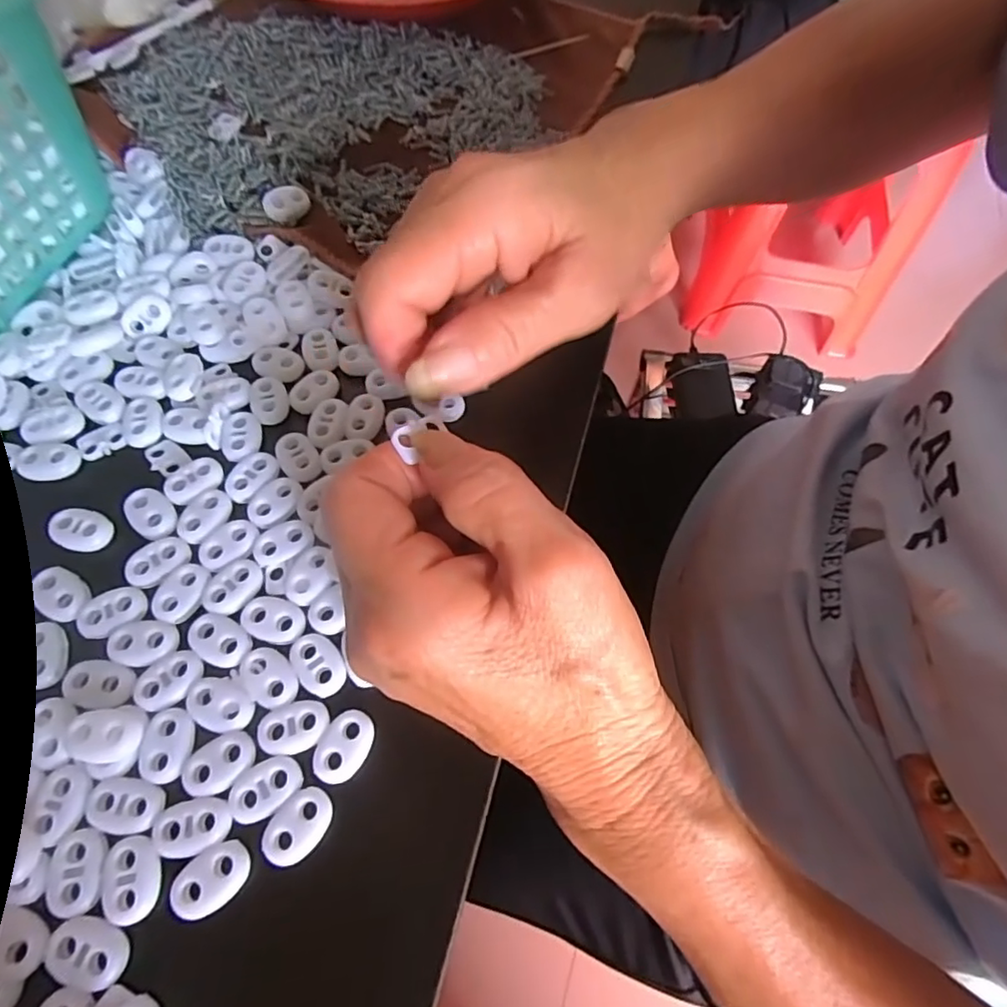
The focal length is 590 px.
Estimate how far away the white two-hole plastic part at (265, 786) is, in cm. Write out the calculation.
Opposite edges: (233, 818), (295, 761)
Real size ≈ 2.7 cm
Apparent size = √((295 − 233)² + (818 − 761)²) = 84 px
Depth = focal length × real size ÷ apparent size = 590 × 2.7 ÷ 84 = 19.0 cm
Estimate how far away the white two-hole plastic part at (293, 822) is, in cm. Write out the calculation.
Opposite edges: (327, 794), (268, 862)
Real size ≈ 2.7 cm
Apparent size = √((327 − 268)² + (862 − 794)²) = 90 px
Depth = focal length × real size ÷ apparent size = 590 × 2.7 ÷ 90 = 17.7 cm
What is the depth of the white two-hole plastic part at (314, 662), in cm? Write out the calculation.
Opposite edges: (304, 635), (332, 695)
Real size ≈ 2.3 cm
Apparent size = √((332 − 304)² + (695 − 635)²) = 66 px
Depth = focal length × real size ÷ apparent size = 590 × 2.3 ÷ 66 = 20.6 cm
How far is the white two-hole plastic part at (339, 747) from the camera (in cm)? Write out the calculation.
Opposite edges: (365, 714), (322, 782)
Real size ≈ 2.6 cm
Apparent size = √((365 − 322)² + (782 − 714)²) = 80 px
Depth = focal length × real size ÷ apparent size = 590 × 2.6 ÷ 80 = 19.2 cm
